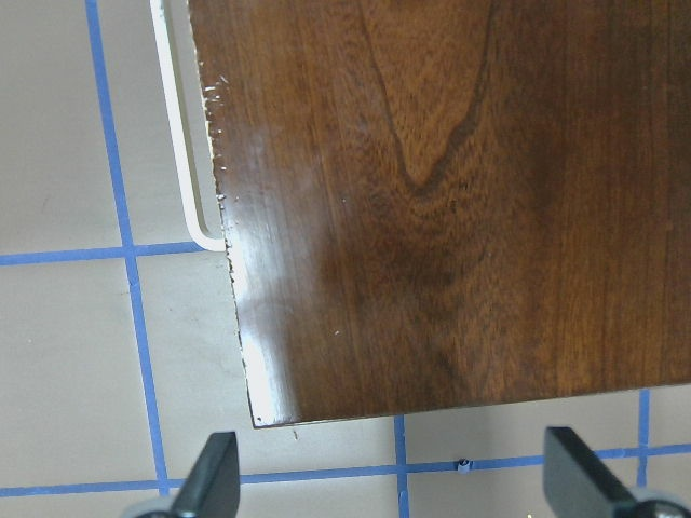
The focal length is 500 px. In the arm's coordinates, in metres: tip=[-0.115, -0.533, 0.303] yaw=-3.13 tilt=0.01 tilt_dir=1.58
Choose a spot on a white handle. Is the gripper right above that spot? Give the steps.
White handle: pixel (198, 229)
Spot straight below the gripper: (373, 348)
Error right in the image ≈ -0.103 m
Error up in the image ≈ 0.060 m
Image right, in the arm's axes = (cos(yaw), sin(yaw)) = (cos(-3.13), sin(-3.13)) = (-1.000, -0.012)
Image up, in the arm's axes = (-sin(yaw), cos(yaw)) = (0.012, -1.000)
Move = error right × image right + error up × image up = -0.103 × (-1.000, -0.012) + 0.060 × (0.012, -1.000) = (0.104, -0.059) m
Target = tip + move = (-0.115, -0.533) + (0.104, -0.059) = (-0.011, -0.592) m
Distance to move = √(0.104² + (-0.059)²) = 0.120 m
Lined up (within 0.02 m)? 0.120 ≥ 0.02, so no
